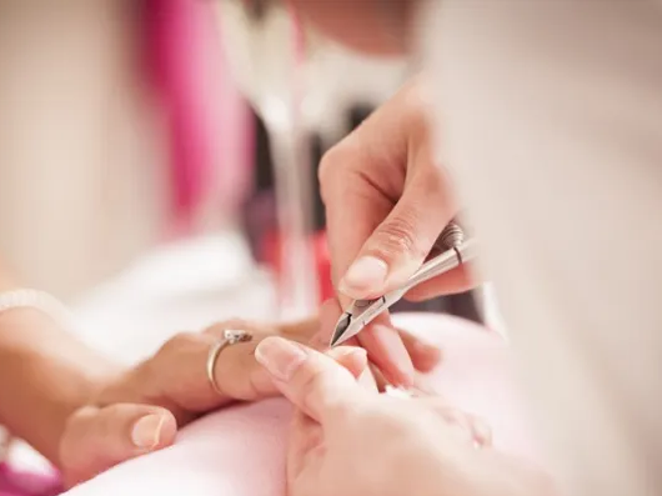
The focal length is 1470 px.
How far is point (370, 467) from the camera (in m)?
0.395
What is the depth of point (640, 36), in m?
0.360
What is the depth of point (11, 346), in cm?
57.6
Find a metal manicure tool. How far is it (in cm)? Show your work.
Position in the image: (429, 270)
Opposite edges: (329, 342), (472, 239)
Apparent size = √((472 - 329)² + (342 - 239)²) = 176 px
Physical size ≈ 5.5 cm
Distance = focal length × physical size / apparent size = 1470 × 5.5 / 176 = 45.9 cm
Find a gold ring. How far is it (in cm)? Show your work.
Position in the image: (219, 347)
Opposite edges: (209, 381), (236, 330)
Apparent size = √((236 - 209)² + (381 - 330)²) = 58 px
Physical size ≈ 2.0 cm
Distance = focal length × physical size / apparent size = 1470 × 2.0 / 58 = 50.7 cm
